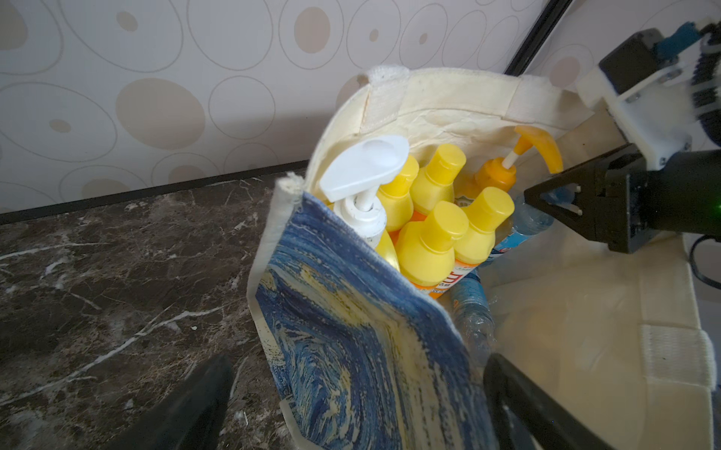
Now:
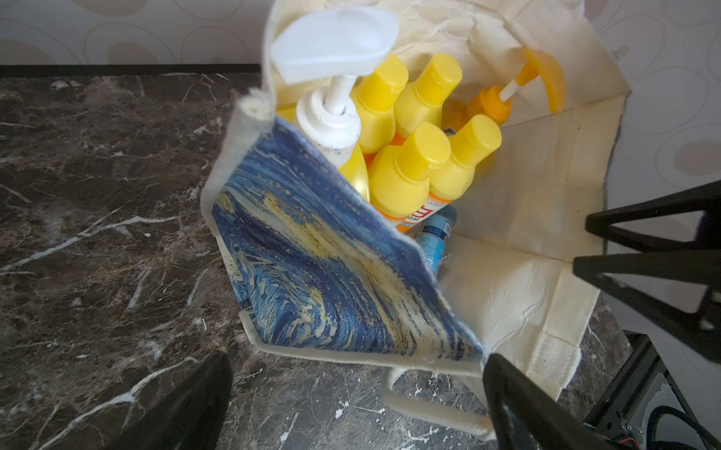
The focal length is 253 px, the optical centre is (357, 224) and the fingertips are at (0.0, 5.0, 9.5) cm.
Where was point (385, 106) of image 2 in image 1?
[402, 192]
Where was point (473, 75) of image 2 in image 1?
[476, 154]
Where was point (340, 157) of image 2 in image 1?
[371, 242]
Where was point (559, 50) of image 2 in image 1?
[546, 119]
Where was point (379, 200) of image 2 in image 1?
[410, 272]
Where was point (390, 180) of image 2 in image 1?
[417, 254]
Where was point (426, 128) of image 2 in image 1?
[443, 205]
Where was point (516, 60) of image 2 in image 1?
[511, 135]
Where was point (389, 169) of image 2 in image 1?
[415, 244]
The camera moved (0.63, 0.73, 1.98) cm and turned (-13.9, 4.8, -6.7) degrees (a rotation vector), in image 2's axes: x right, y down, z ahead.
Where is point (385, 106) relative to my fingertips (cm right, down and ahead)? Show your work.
In image 1: (402, 192)
Lens distortion: small, but non-square pixels can throw off triangulation
Estimated depth: about 17.8 cm
Right of the camera: about 2.0 cm
Down from the camera: about -7.8 cm
Offset = (right, down, depth) - fingertips = (2.0, -7.8, 17.8) - (0.0, 5.0, 9.5) = (2.0, -12.8, 8.3) cm
Would the fingertips close on that exact spot? no
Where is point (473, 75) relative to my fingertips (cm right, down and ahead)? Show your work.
In image 1: (476, 154)
Lens distortion: small, but non-square pixels can throw off triangulation
Estimated depth: about 22.9 cm
Right of the camera: about 10.6 cm
Down from the camera: about -12.7 cm
Offset = (right, down, depth) - fingertips = (10.6, -12.7, 22.9) - (0.0, 5.0, 9.5) = (10.6, -17.7, 13.4) cm
Would the fingertips close on that exact spot? no
